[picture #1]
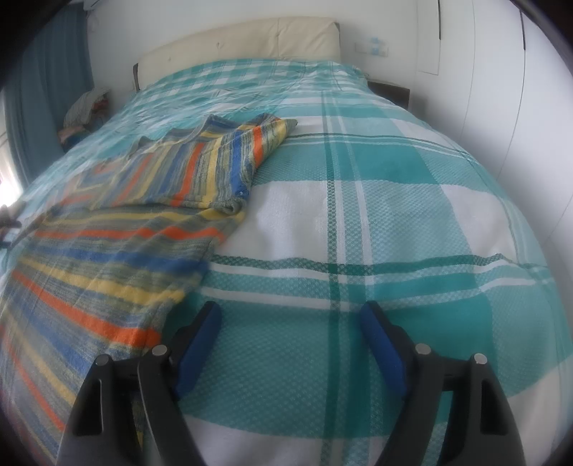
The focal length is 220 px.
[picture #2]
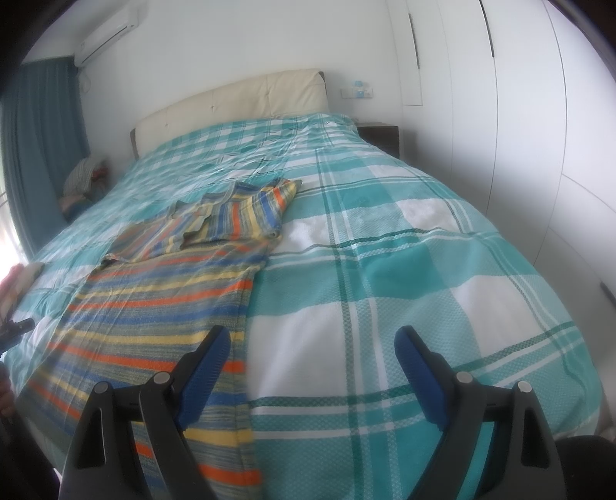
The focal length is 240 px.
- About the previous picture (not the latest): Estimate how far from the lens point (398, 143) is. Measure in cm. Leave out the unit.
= 20.1
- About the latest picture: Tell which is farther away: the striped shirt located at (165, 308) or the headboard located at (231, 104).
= headboard
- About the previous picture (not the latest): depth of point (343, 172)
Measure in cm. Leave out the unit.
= 17.1
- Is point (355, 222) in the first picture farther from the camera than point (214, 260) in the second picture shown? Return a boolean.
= false
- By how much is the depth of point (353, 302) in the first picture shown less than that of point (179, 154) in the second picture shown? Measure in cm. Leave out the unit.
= 115.8
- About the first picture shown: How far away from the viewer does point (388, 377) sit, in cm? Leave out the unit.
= 6.6
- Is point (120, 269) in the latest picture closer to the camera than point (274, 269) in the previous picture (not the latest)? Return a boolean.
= false
